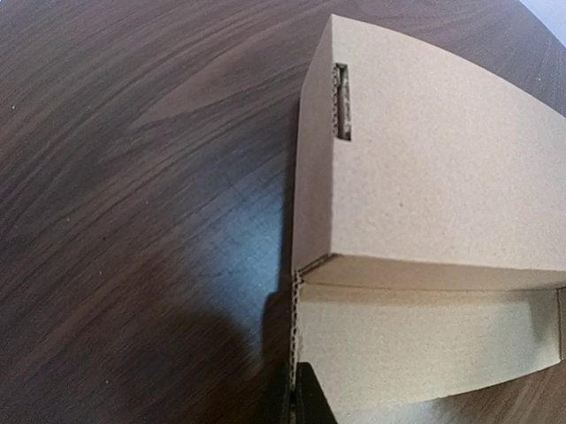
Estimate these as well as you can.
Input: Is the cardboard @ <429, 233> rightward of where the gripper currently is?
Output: yes
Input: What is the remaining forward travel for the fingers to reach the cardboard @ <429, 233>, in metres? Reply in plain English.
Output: In the gripper's forward direction, the gap from the tips to the cardboard @ <429, 233> measures 0.006 m.
